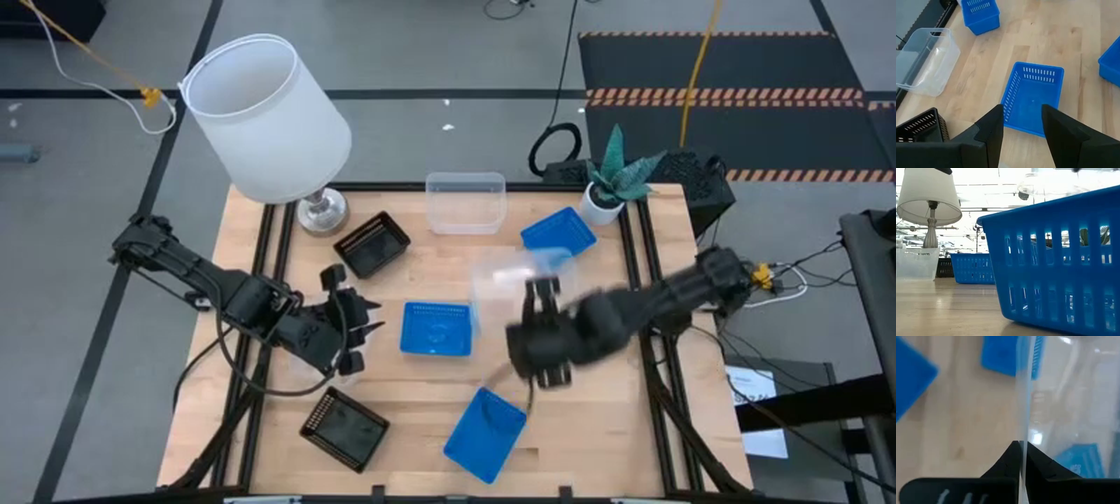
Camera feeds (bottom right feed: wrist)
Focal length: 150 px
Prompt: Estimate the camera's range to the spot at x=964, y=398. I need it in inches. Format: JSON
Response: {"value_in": 12.1}

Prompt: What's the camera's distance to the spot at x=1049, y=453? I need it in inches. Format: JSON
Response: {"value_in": 14.5}

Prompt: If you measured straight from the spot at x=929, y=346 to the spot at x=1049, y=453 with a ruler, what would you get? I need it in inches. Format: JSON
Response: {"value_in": 13.4}

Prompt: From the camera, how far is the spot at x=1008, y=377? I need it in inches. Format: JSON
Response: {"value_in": 13.3}

